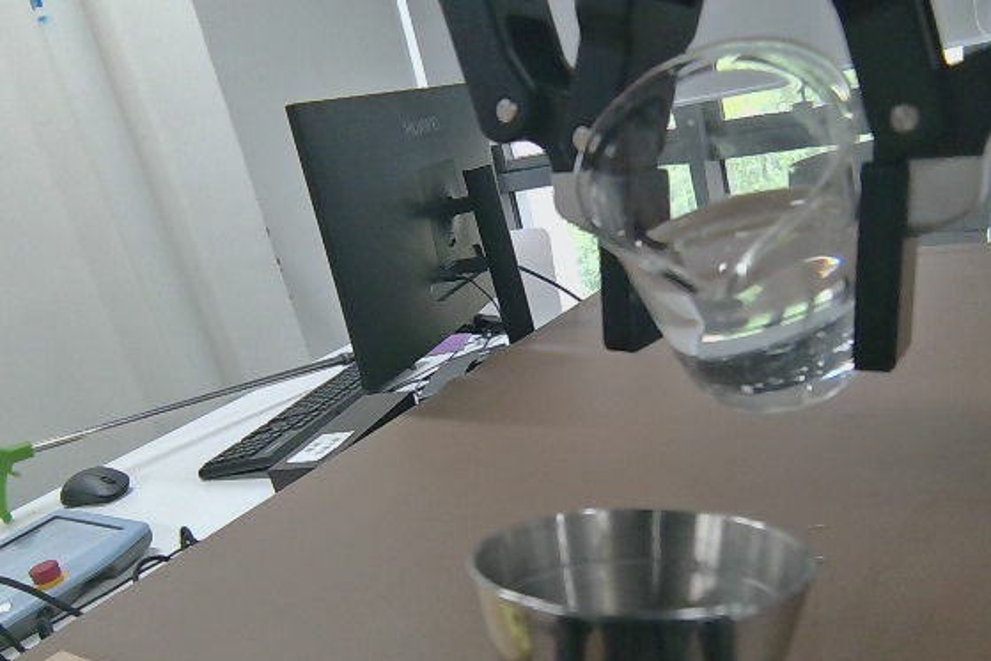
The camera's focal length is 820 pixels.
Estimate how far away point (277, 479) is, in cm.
96.4
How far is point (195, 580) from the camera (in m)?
0.660
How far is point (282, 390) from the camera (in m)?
1.546
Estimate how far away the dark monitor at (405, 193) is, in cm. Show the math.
Physical span: about 31.3 cm
Edges: (378, 95), (446, 337)
Span in pixels = sqrt((446 - 378)^2 + (337 - 95)^2) = 251 px
Distance = focal length * physical span / span in pixels = 820 * 31.3 / 251 = 102.3 cm
